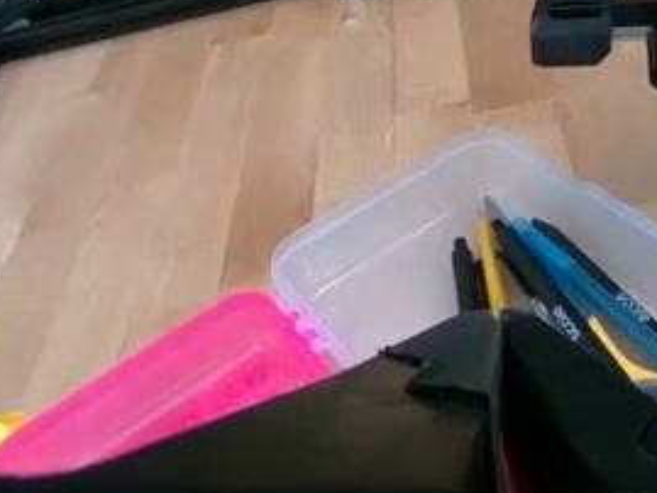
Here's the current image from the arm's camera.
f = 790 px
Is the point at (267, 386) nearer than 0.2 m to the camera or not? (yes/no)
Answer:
no
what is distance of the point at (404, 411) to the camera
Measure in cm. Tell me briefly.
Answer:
Measured from the camera, the point at (404, 411) is 6.4 cm away.
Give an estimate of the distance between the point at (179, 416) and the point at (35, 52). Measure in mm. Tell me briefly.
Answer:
The straight-line distance between the point at (179, 416) and the point at (35, 52) is 449 mm.
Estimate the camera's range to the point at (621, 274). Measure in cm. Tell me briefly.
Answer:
The point at (621, 274) is at a depth of 33.0 cm.
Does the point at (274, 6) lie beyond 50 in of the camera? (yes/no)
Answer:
no
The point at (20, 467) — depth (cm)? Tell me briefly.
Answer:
The distance from the camera to the point at (20, 467) is 33.7 cm.
